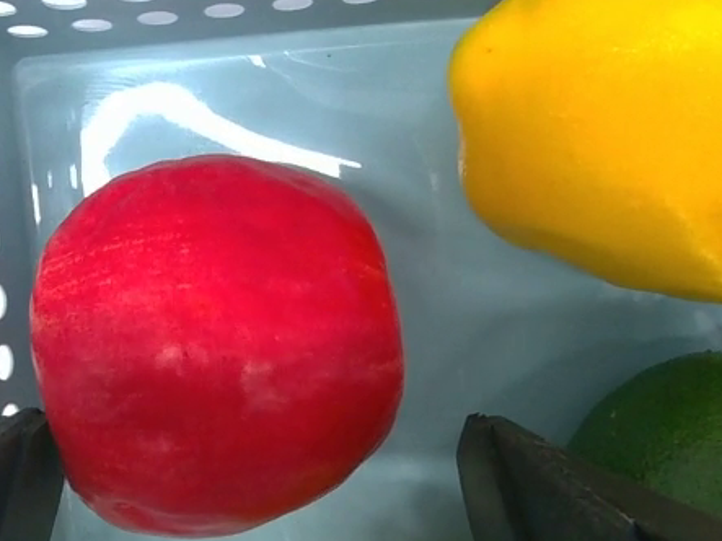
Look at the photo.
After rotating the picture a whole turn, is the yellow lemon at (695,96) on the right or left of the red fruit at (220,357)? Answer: right
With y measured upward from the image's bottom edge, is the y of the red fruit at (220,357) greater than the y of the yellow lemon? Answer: no
